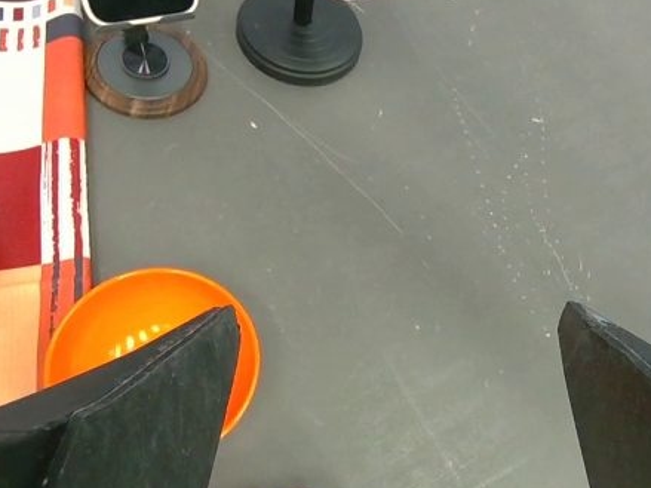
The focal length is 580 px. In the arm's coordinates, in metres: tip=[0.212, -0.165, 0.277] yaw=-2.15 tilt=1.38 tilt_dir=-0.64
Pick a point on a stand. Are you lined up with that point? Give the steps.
Stand: pixel (146, 73)
Where the gripper would land, going straight down: (287, 463)
Error right in the picture ~ -0.138 m
Error up in the picture ~ 0.281 m
Picture right, in the arm's axes = (cos(yaw), sin(yaw)) = (cos(-2.15), sin(-2.15)) = (-0.547, -0.837)
Picture up, in the arm's axes = (-sin(yaw), cos(yaw)) = (0.837, -0.547)
Move = error right * picture right + error up * picture up = -0.138 * (-0.547, -0.837) + 0.281 * (0.837, -0.547) = (0.311, -0.038) m
Target = tip + move = (0.212, -0.165) + (0.311, -0.038) = (0.523, -0.203) m
Length of the move = sqrt(0.311**2 + (-0.038)**2) = 0.313 m
Lined up (within 0.02 m)? 0.313 >= 0.02, so no
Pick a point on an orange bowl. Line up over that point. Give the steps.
Orange bowl: pixel (137, 304)
Where the gripper would land, going straight down: (287, 463)
Error right in the picture ~ -0.103 m
Error up in the picture ~ 0.081 m
Picture right, in the arm's axes = (cos(yaw), sin(yaw)) = (cos(-2.15), sin(-2.15)) = (-0.547, -0.837)
Picture up, in the arm's axes = (-sin(yaw), cos(yaw)) = (0.837, -0.547)
Move = error right * picture right + error up * picture up = -0.103 * (-0.547, -0.837) + 0.081 * (0.837, -0.547) = (0.124, 0.042) m
Target = tip + move = (0.212, -0.165) + (0.124, 0.042) = (0.336, -0.123) m
Length of the move = sqrt(0.124**2 + 0.042**2) = 0.131 m
Lined up before moving (within 0.02 m)? 0.131 >= 0.02, so no
